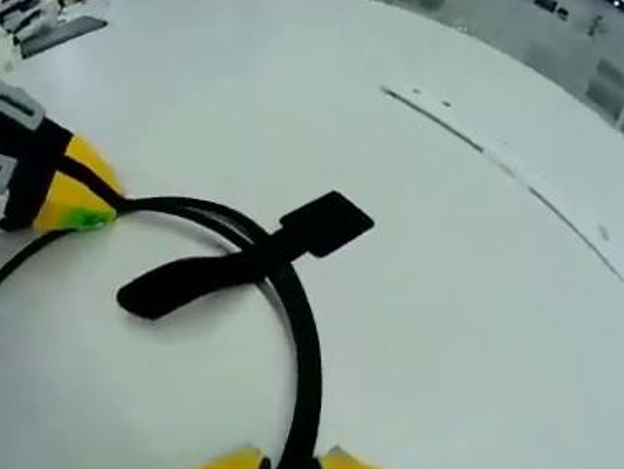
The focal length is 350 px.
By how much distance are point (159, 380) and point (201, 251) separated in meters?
0.070

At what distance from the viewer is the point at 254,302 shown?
15.6 centimetres

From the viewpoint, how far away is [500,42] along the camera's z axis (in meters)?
1.702

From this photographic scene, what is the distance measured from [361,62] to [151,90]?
245mm

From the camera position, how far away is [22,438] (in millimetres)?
92

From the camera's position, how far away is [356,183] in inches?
8.75

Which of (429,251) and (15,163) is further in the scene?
(429,251)

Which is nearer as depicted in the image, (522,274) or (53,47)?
(522,274)

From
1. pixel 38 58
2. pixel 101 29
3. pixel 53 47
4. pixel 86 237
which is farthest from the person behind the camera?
pixel 101 29

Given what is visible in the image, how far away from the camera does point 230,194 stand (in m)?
0.203

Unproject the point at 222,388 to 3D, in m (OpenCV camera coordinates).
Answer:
(-0.036, 0.061, 0.127)

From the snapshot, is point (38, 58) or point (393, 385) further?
point (38, 58)

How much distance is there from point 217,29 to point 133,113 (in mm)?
294

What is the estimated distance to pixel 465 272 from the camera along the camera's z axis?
0.183m

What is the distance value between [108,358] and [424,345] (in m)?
0.144

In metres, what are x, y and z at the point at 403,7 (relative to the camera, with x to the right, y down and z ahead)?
(0.671, -1.653, 2.065)

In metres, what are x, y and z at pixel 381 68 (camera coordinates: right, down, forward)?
(0.085, -0.202, 0.383)

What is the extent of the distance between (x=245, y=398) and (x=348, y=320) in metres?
0.058

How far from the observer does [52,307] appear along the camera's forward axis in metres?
0.139

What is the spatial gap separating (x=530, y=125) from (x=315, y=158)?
1.013 feet

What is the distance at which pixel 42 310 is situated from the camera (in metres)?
0.136

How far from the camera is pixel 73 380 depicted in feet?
0.383

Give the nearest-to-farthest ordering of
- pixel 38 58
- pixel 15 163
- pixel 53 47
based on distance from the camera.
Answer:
pixel 15 163 < pixel 38 58 < pixel 53 47
